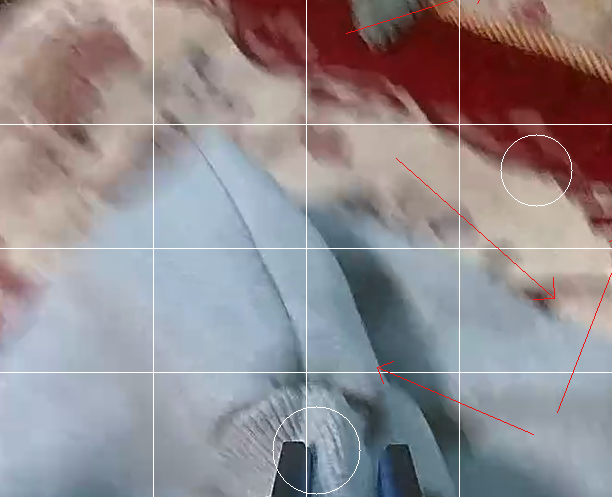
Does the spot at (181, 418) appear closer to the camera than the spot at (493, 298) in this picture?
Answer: yes
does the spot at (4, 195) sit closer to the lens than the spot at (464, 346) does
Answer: no
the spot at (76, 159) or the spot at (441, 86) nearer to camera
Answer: the spot at (441, 86)
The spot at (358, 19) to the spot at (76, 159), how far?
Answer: 0.280 m
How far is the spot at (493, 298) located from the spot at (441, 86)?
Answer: 0.264 m
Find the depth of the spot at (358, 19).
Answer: 0.454 m
